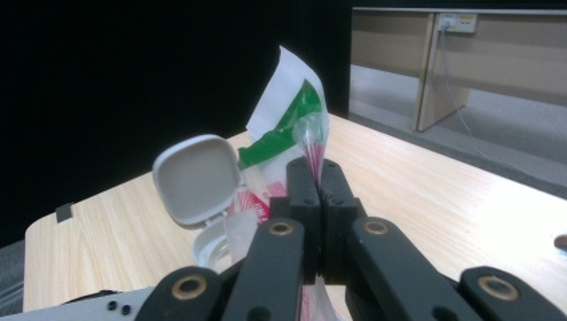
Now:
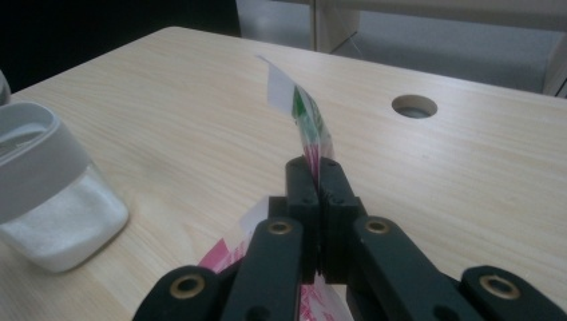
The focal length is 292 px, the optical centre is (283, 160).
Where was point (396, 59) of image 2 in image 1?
[511, 141]
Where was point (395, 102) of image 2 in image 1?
[558, 240]
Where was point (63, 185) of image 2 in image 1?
hidden
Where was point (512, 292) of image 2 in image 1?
on the gripper
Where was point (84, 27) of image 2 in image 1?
[225, 87]
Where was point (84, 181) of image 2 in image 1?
hidden
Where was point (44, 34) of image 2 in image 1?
[197, 91]
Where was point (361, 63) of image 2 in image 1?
[509, 182]
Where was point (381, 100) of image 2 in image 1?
[541, 235]
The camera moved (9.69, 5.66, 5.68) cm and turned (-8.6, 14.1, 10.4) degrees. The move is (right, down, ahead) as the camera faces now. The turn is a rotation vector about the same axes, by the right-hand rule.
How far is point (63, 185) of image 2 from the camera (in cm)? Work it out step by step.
Match in image 1: hidden, so can't triangulate
Depth ≈ 19.1 cm
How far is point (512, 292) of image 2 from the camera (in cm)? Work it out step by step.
Match in image 1: it moves with the camera, so can't triangulate
Depth ≈ 5.3 cm
